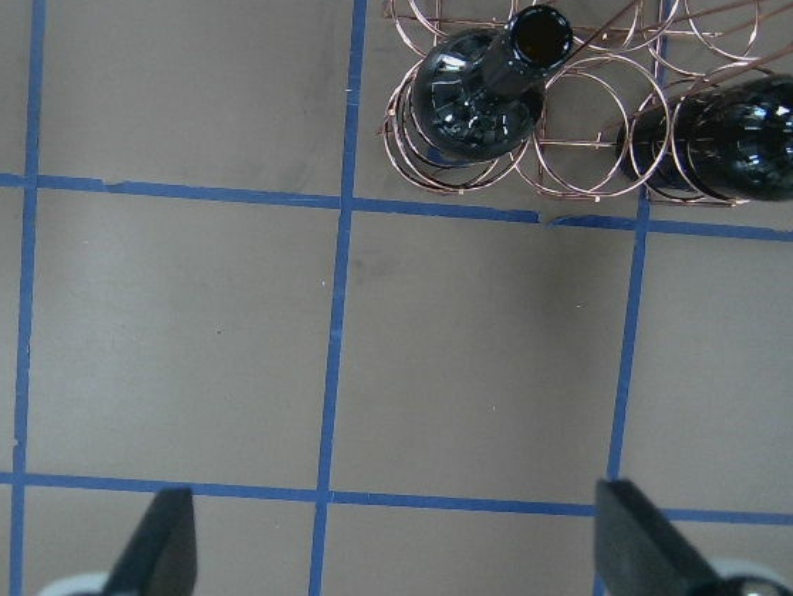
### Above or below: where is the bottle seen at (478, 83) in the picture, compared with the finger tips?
In the picture, the bottle seen at (478, 83) is above the finger tips.

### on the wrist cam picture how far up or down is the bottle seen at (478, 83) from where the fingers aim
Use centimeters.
You need 12.7 centimeters up.

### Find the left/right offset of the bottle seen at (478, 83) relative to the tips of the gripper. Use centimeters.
Looks like 5.5 centimeters right.

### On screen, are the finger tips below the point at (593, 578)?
No.

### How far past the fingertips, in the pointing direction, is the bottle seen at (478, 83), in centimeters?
I'd say 17.5 centimeters.

